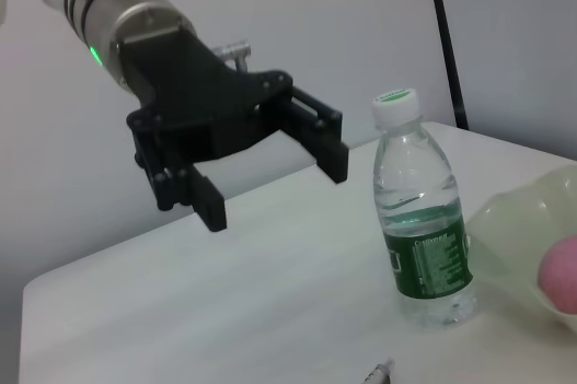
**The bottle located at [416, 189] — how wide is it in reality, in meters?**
0.057

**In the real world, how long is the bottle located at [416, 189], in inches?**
7.1

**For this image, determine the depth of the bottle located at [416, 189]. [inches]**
18.2

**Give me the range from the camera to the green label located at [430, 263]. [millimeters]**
475

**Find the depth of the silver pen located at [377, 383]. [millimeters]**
454

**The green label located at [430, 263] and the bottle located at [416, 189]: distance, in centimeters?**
5.5

